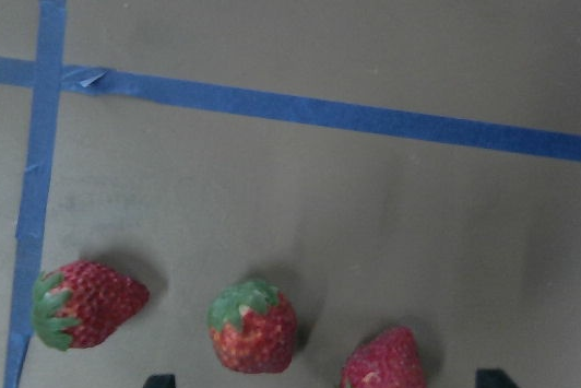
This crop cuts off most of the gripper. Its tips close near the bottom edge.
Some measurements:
Fingertips: closer than 40 mm to the red strawberry located at column 82, row 300? Return a boolean.
false
